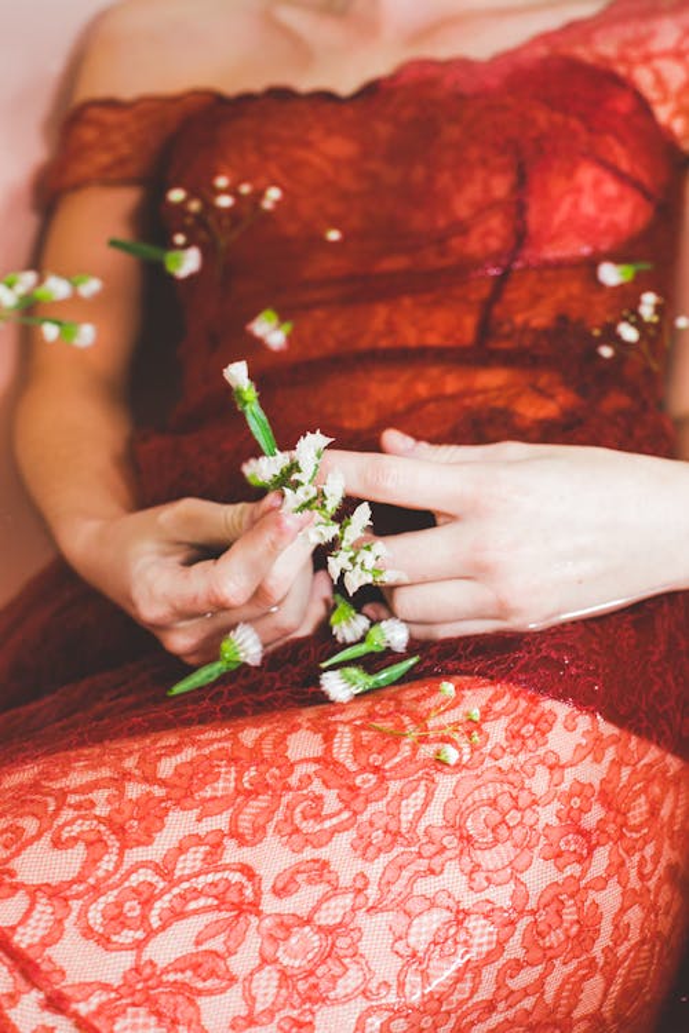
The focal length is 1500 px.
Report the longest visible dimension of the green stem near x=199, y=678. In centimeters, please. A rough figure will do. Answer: Approximately 3cm.
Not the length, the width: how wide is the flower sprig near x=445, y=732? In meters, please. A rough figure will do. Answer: Around 0.04m across.
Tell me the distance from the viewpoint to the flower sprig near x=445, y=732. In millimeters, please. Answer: It's about 692mm away.
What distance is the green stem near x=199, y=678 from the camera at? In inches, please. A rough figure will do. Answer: Roughly 30in.
